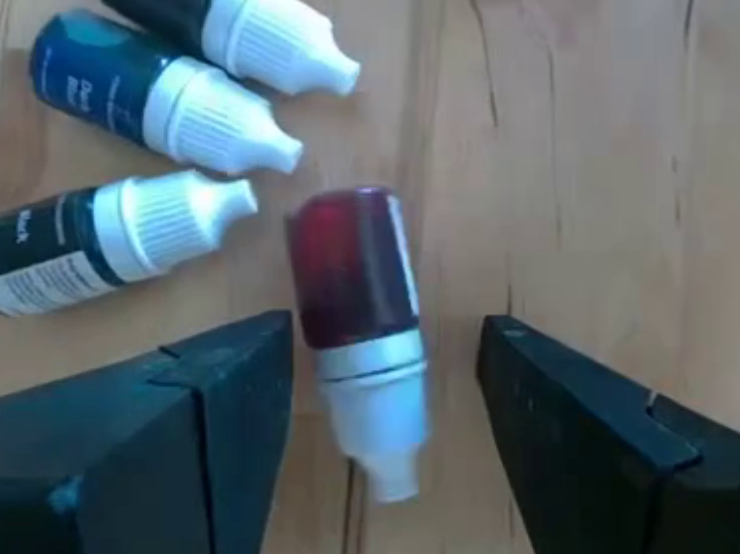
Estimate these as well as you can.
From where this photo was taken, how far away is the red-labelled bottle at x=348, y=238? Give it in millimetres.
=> Roughly 100 mm
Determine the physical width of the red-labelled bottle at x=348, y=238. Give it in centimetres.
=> Roughly 1.7 cm
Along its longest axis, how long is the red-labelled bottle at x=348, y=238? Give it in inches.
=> Roughly 2.0 in
